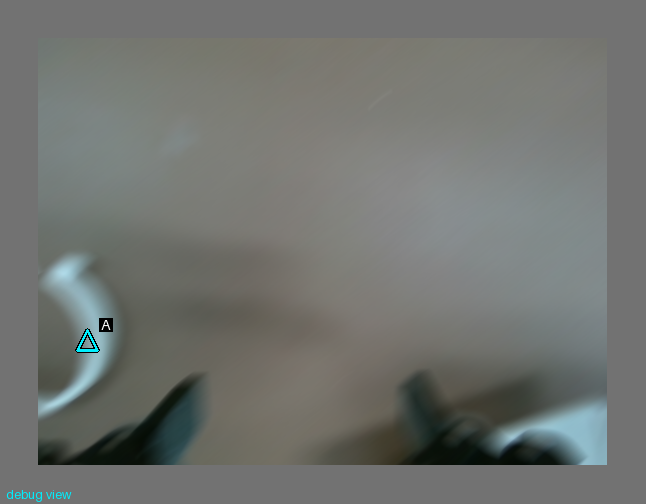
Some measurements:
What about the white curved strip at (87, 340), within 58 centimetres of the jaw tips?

Yes

